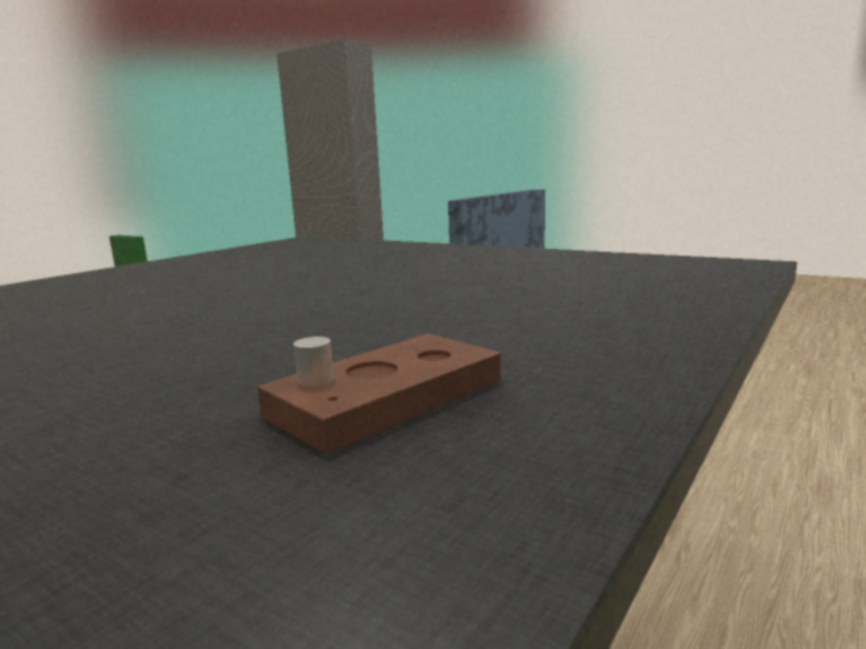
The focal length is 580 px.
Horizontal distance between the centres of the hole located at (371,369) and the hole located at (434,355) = 5 centimetres
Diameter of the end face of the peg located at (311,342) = 2 centimetres
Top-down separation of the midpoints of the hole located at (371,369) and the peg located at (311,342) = 4 centimetres
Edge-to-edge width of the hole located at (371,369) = 3 centimetres
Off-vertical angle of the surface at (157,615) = 90°
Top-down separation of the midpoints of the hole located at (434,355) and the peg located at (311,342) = 8 centimetres
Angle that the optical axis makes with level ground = 15°
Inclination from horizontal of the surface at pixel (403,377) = 2°
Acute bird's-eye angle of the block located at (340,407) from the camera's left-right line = 44°
